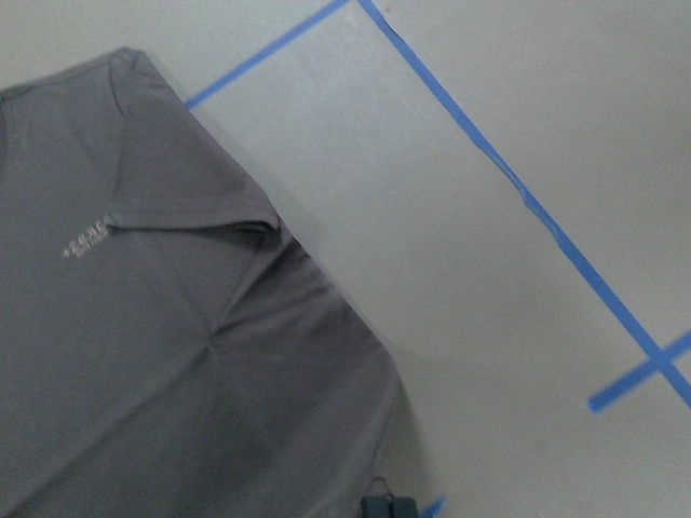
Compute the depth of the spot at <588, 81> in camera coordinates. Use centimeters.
40.5 centimeters or so.
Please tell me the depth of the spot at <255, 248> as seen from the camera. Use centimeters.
I'd estimate 42.0 centimeters.
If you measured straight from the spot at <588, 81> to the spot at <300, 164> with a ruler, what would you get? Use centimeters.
Best guess: 24.7 centimeters.
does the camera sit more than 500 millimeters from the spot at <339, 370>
No
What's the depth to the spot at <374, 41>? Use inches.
About 17.8 inches from the camera.
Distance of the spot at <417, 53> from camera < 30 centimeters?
No
